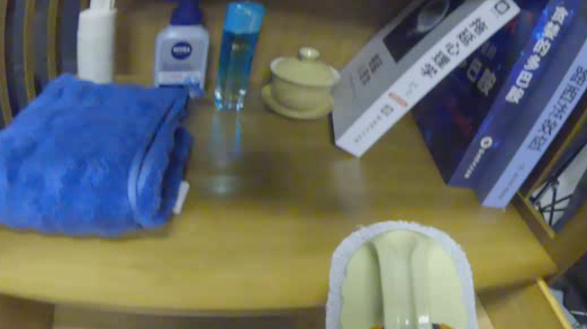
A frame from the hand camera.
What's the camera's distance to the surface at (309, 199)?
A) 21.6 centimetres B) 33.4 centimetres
B) 33.4 centimetres
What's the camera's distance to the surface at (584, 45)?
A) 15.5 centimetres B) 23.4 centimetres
B) 23.4 centimetres
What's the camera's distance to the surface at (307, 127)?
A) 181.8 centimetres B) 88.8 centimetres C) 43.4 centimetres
C) 43.4 centimetres
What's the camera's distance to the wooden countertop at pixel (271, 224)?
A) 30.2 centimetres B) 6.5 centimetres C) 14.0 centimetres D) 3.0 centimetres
A) 30.2 centimetres
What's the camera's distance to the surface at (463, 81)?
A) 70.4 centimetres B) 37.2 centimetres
B) 37.2 centimetres
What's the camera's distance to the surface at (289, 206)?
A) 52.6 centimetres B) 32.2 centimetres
B) 32.2 centimetres
